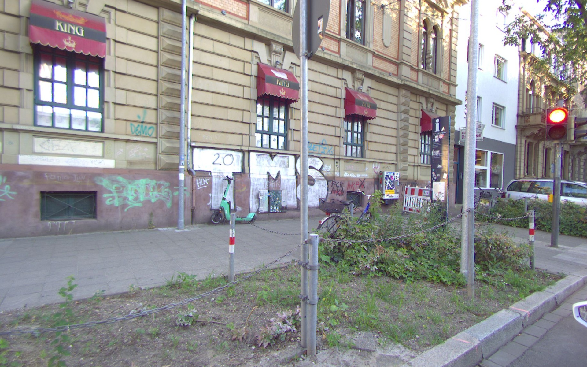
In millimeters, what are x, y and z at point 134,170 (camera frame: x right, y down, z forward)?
(-3541, -329, 6628)

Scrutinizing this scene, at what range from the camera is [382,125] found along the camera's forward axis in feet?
39.2

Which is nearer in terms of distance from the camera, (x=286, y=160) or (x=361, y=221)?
(x=361, y=221)

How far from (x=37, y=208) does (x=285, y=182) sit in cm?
577

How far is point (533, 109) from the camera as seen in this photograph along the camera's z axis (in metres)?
19.5

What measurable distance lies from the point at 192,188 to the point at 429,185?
5.71m

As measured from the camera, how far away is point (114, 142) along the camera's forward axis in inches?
258

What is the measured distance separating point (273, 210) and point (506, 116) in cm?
1845

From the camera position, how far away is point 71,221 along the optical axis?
5.98 m

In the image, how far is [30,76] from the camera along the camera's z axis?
5764 mm

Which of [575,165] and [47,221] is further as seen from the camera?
[575,165]

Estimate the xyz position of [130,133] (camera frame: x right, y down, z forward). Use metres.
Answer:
(-3.64, -1.11, 6.64)

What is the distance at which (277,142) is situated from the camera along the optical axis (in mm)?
9154

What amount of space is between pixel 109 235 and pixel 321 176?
6.25 meters

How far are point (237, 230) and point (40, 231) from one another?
12.0ft

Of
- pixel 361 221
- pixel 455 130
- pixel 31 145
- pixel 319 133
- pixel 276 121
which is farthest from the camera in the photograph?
pixel 455 130

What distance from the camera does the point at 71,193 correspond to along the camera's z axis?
617 cm

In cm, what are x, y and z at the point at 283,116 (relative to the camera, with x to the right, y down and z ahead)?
(-37, -203, 921)

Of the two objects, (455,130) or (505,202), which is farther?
(455,130)

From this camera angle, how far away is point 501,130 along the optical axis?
749 inches

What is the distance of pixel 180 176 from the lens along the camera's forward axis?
22.6 ft

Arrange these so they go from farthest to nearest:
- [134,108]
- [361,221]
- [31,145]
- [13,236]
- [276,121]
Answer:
[276,121], [134,108], [31,145], [13,236], [361,221]

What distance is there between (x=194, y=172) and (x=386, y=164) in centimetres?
777
